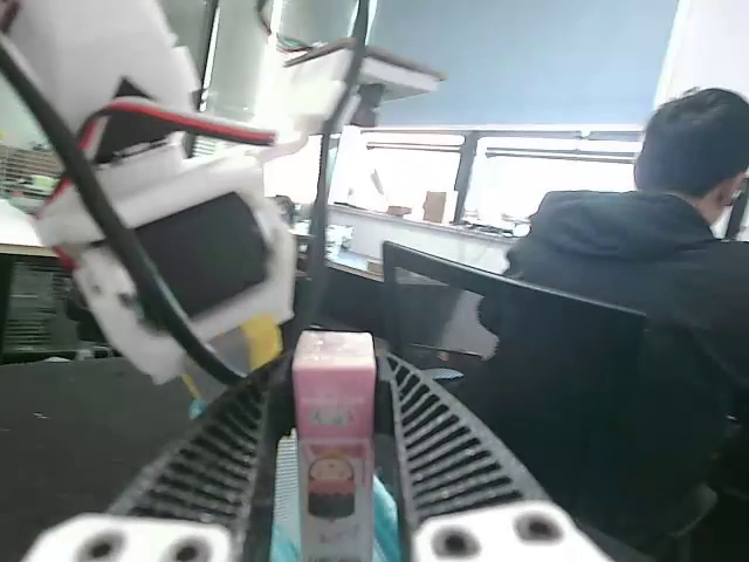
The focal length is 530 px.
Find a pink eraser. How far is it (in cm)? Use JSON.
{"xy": [334, 423], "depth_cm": 11.9}
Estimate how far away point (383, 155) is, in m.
3.32
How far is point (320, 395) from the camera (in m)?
0.12
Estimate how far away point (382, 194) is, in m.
3.31
